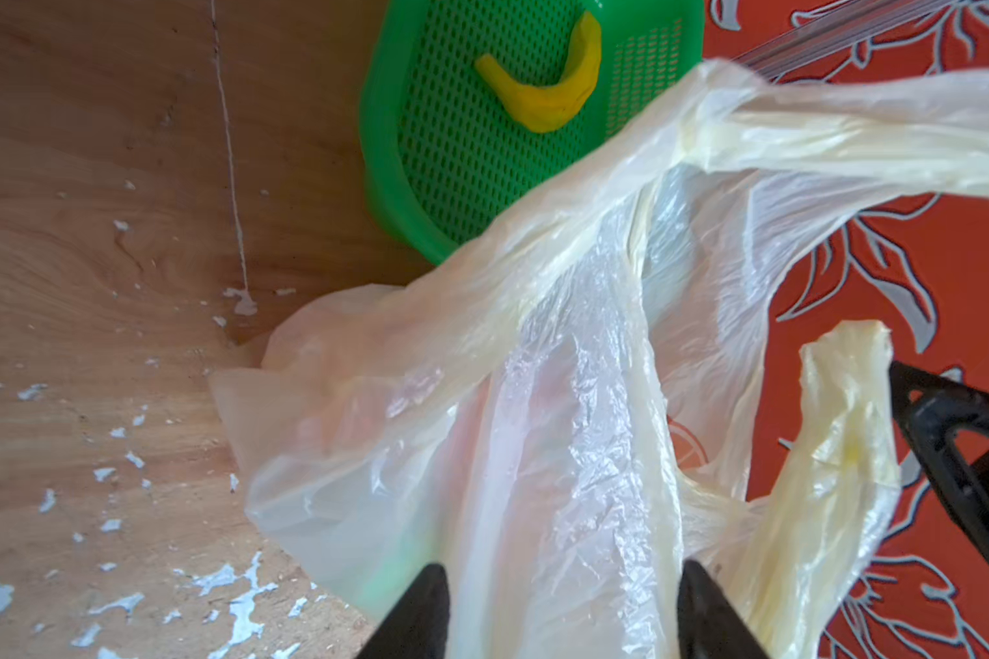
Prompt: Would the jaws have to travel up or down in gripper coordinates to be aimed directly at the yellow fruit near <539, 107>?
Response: up

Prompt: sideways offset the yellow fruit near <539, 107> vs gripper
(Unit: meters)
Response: 0.012 to the left

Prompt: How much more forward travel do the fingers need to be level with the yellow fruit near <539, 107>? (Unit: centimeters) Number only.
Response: 33.1

